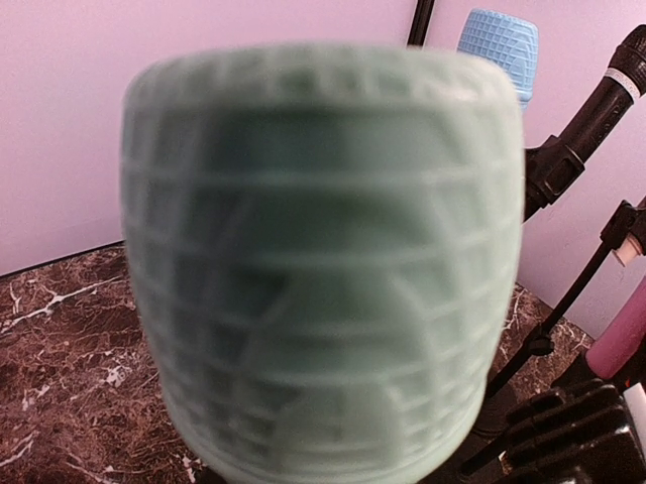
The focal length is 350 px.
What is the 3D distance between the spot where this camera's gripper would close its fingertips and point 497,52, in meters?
0.17

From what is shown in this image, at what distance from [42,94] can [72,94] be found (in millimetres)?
44

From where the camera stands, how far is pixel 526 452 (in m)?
0.06

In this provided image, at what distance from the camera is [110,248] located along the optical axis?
1.630ft

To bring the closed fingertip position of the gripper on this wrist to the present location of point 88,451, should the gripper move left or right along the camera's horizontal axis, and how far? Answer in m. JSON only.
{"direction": "left", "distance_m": 0.225}

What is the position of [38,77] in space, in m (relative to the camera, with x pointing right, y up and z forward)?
(-0.365, 0.220, 0.319)

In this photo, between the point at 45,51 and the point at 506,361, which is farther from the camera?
the point at 506,361

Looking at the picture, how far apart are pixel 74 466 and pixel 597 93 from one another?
0.58m

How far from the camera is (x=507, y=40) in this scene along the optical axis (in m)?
0.12

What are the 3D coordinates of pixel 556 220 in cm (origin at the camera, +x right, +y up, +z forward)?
(51.8, 4.9, 61.5)

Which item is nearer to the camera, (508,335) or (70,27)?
(70,27)

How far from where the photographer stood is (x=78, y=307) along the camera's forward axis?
388mm

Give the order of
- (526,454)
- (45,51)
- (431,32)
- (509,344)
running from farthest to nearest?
1. (431,32)
2. (509,344)
3. (45,51)
4. (526,454)

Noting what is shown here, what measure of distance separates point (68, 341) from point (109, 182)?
255 millimetres

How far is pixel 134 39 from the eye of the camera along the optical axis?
0.39 metres

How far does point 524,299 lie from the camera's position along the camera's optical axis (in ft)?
1.97

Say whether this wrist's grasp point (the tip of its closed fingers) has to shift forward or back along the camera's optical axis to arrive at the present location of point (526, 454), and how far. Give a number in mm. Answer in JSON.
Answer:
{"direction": "back", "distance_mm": 32}

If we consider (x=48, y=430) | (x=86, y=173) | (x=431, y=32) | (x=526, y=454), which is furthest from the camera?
(x=431, y=32)

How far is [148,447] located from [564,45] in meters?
0.83

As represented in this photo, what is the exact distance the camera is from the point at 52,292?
393mm

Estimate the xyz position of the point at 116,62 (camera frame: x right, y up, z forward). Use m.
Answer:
(-0.278, 0.255, 0.385)

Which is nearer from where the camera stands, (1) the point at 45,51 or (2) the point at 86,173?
(1) the point at 45,51

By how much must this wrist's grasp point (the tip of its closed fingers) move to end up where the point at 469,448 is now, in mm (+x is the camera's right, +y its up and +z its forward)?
(171, -174, 220)

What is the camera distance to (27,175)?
0.37m

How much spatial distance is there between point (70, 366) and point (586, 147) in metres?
0.56

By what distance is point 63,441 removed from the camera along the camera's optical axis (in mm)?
245

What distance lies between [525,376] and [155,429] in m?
0.53
